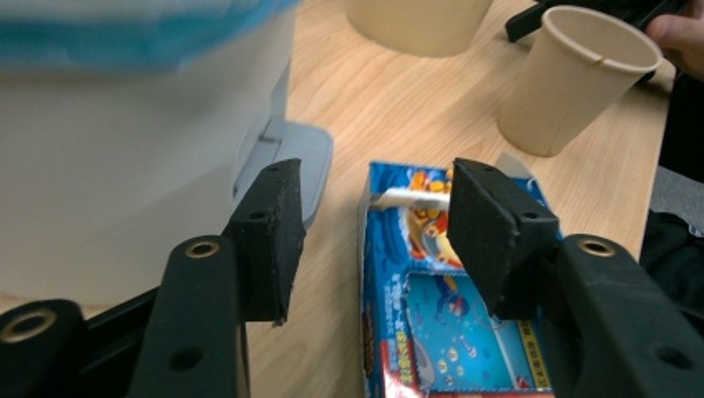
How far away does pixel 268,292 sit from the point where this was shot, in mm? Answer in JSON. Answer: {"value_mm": 83}
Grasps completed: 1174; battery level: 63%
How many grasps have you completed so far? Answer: 1174 grasps
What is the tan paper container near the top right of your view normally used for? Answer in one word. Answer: Drinking
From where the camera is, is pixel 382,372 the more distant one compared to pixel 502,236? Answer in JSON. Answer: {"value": true}
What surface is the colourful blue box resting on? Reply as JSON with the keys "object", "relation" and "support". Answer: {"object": "blue box", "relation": "on", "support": "wooden table"}
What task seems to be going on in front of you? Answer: Clearing items off a table
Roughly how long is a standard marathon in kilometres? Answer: About 42 kilometres
